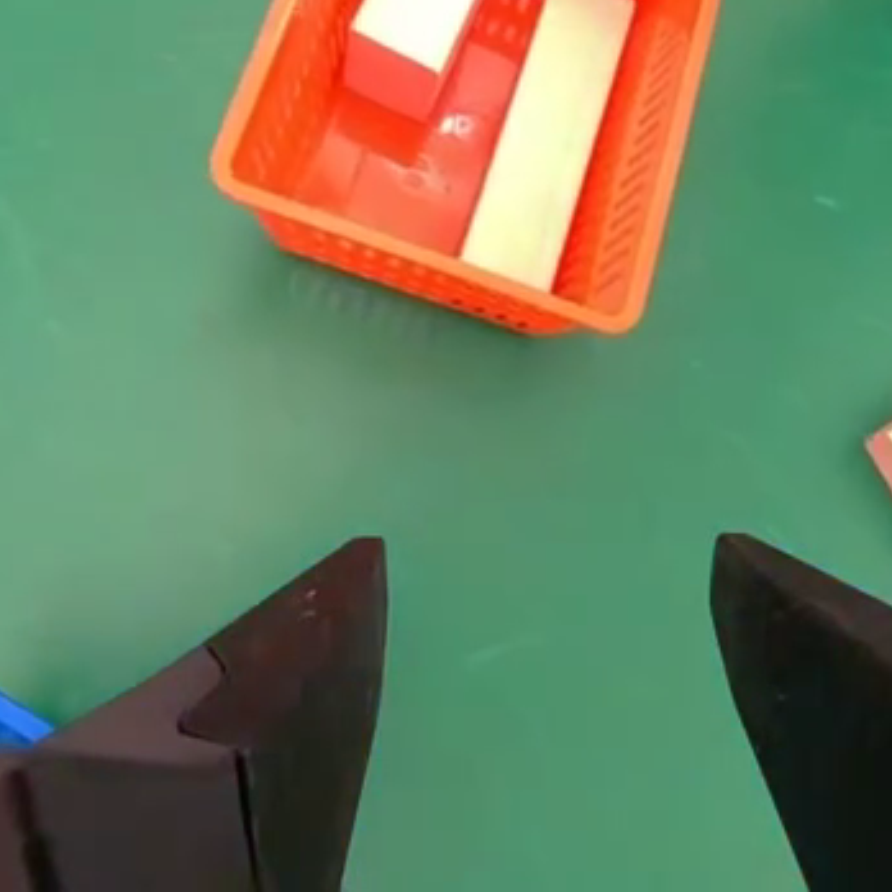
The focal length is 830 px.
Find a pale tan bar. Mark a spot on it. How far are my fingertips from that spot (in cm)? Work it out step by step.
Where the fingertips would meet: at (547, 584), depth ≈ 11.0 cm
Pale tan bar: at (547, 126), depth ≈ 26.5 cm
Ahead = object depth - fingertip depth = 26.5 - 11.0 = 15.5 cm
Right of the fingertips ≈ 1.4 cm
Down from the fingertips ≈ -11.9 cm
Distance = √(ahead² + right² + down²) = √(15.5² + 1.4² + (-11.9)²) = 19.6 cm
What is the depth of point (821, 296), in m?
0.298
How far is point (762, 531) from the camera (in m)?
0.276
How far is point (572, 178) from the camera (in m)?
0.264
